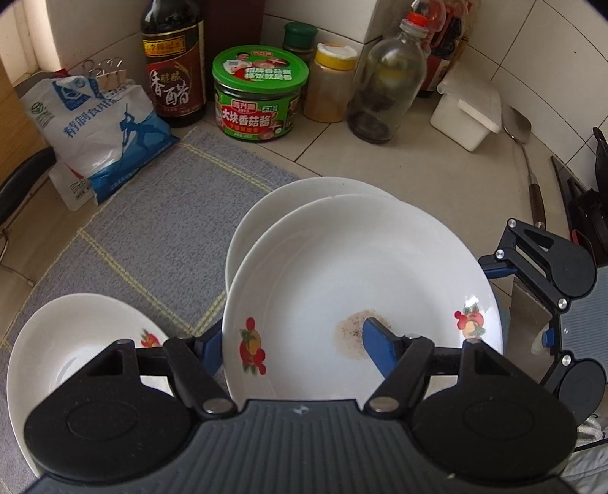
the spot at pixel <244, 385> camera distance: 12 centimetres
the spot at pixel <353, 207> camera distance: 17 centimetres
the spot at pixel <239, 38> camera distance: 27 centimetres
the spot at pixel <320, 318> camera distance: 16 centimetres
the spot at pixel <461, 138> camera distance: 36 centimetres
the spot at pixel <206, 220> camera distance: 24 centimetres
